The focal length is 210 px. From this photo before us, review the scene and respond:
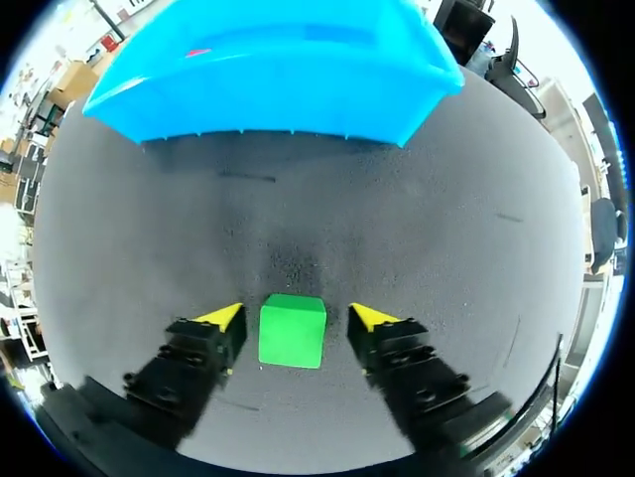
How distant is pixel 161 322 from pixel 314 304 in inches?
4.36

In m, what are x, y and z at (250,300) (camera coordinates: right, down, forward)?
(-0.031, 0.039, 0.112)

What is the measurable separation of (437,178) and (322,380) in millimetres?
147

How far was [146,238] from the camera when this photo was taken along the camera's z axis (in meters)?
0.118

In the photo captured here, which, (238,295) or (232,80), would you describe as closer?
(232,80)

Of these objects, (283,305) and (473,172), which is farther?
(473,172)

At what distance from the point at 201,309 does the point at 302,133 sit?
126 mm

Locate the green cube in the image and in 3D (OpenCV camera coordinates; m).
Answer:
(292, 330), at (-0.006, 0.041, 0.082)

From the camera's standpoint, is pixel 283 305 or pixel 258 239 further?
pixel 258 239

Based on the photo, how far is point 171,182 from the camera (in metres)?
0.121

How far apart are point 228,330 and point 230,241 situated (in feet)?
0.172

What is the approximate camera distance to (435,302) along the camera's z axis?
0.107 m

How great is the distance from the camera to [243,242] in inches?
4.54

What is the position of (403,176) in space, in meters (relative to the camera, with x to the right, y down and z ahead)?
(0.060, -0.034, 0.116)

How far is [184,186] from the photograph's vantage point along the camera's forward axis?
0.395 ft

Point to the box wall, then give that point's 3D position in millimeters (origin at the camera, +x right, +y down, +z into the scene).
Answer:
(269, 89), at (-17, -67, 82)

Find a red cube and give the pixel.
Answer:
(199, 52)

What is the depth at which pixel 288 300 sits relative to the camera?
0.098m

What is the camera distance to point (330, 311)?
0.359 ft

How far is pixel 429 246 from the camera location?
0.111 meters
